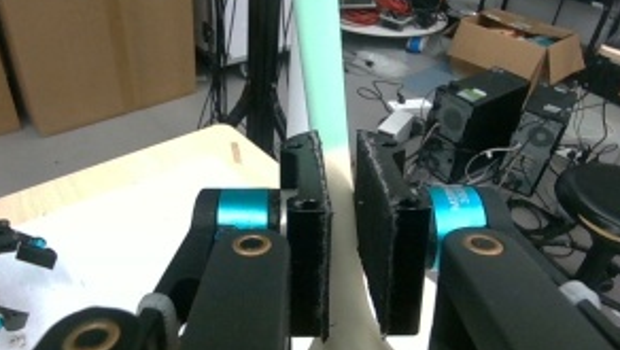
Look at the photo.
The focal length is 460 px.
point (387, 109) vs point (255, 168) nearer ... point (255, 168)
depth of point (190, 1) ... 6.7 feet
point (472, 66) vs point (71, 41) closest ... point (71, 41)
